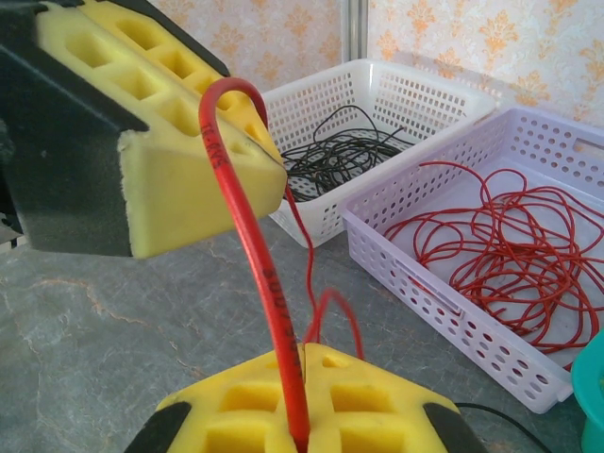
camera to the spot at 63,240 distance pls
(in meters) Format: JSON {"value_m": 0.090}
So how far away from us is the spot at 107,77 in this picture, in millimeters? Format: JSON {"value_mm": 76}
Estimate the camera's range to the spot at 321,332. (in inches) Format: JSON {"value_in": 14.7}
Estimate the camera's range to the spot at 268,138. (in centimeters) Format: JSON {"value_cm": 10.2}
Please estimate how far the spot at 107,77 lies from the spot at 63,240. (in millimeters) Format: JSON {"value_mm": 41}
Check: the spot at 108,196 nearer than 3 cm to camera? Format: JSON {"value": false}
